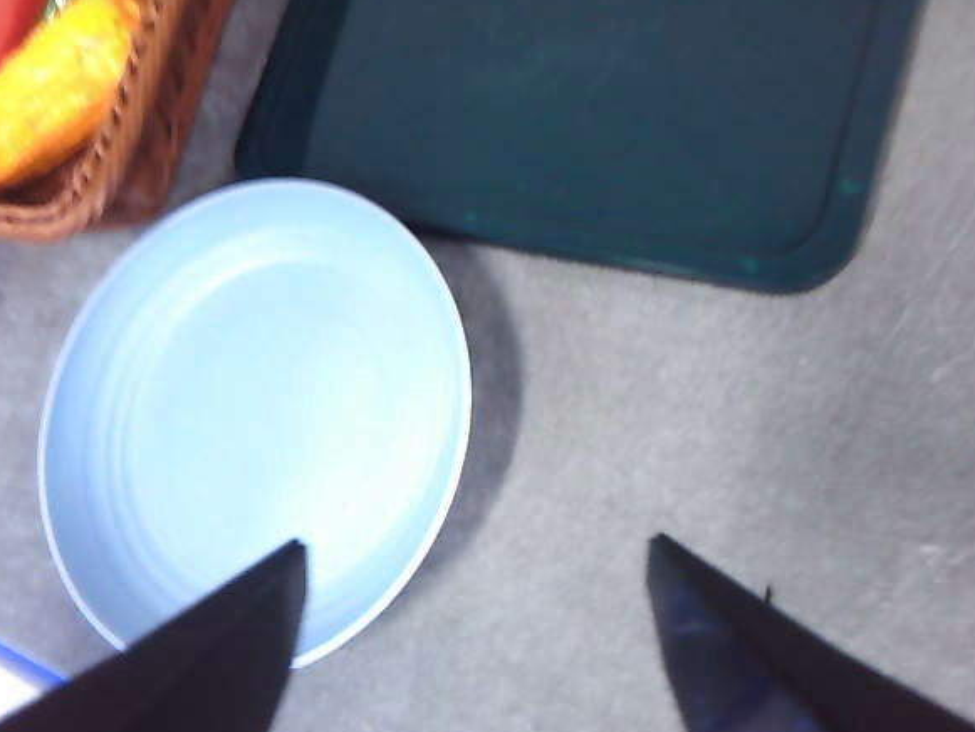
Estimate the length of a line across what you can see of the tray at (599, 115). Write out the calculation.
True size ≈ 27.0 cm
Edge pixels: (240, 135), (888, 135)
Size in pixels = 888 - 240 = 648 px
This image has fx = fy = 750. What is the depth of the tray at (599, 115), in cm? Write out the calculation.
Depth = focal length * true size / size in pixels = 750 * 27.0 / 648 = 31.2 cm
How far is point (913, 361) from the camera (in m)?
0.243
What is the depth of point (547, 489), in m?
0.274
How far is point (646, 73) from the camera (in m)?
0.295
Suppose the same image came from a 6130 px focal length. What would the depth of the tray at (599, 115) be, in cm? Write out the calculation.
Depth = focal length * true size / size in pixels = 6130 * 27.0 / 648 = 255.4 cm
